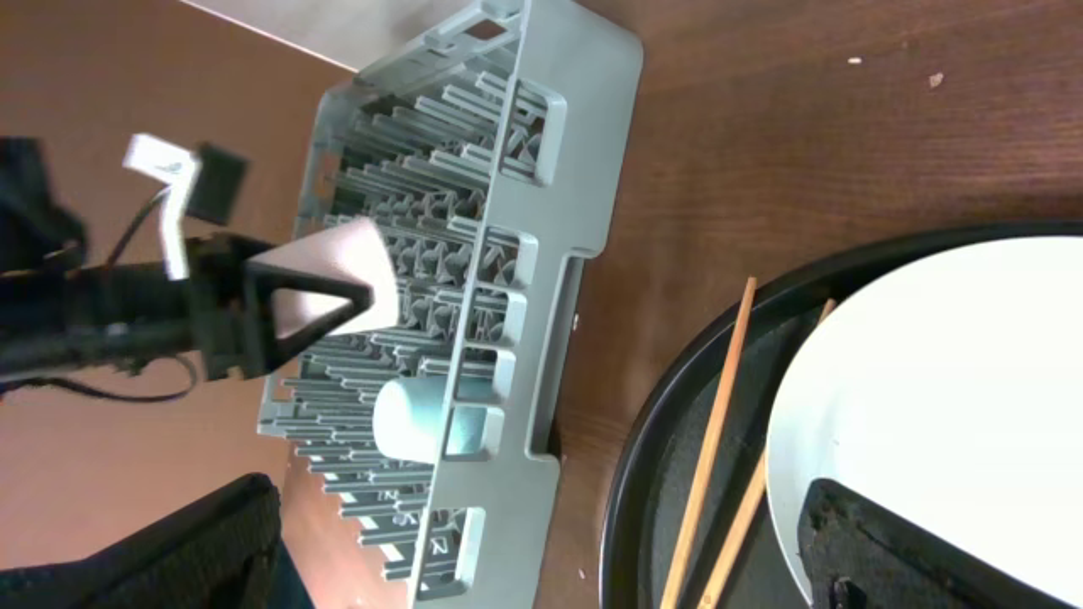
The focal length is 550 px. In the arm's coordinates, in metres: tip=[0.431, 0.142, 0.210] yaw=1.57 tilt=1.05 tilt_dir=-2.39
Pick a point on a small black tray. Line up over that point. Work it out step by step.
Small black tray: at (652, 479)
Where the gripper would land: (933, 471)
Error right in the image: about -0.150 m
Error up in the image: about -0.010 m
Image right, in the arm's axes = (cos(yaw), sin(yaw)) = (cos(1.57), sin(1.57)) = (0.001, 1.000)
Image up, in the arm's axes = (-sin(yaw), cos(yaw)) = (-1.000, 0.001)
Move = error right * image right + error up * image up = -0.150 * (0.001, 1.000) + (-0.010) * (-1.000, 0.001) = (0.010, -0.150) m
Target = tip + move = (0.431, 0.142) + (0.010, -0.150) = (0.441, -0.008) m
Distance to move = sqrt(0.010^2 + (-0.150)^2) = 0.150 m
Already lined up (within 0.02 m)? 0.150 >= 0.02, so no
